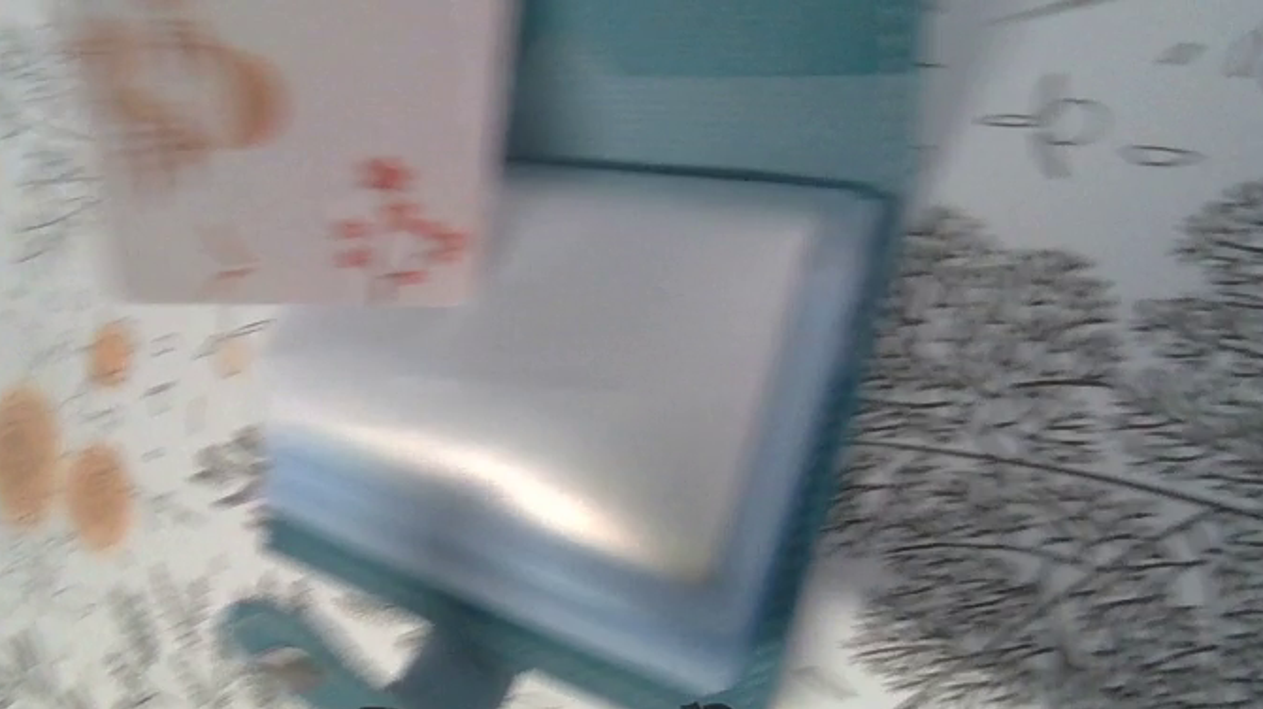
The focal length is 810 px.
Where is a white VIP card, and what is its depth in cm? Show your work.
Pixel: (302, 117)
Opposite edges: (102, 152), (500, 152)
Size in the image = 500 - 102 = 398 px
True size: about 5.1 cm
Depth = focal length * true size / size in the image = 810 * 5.1 / 398 = 10.4 cm
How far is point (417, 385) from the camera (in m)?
0.139
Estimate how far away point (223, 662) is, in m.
0.189
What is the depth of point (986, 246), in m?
0.108
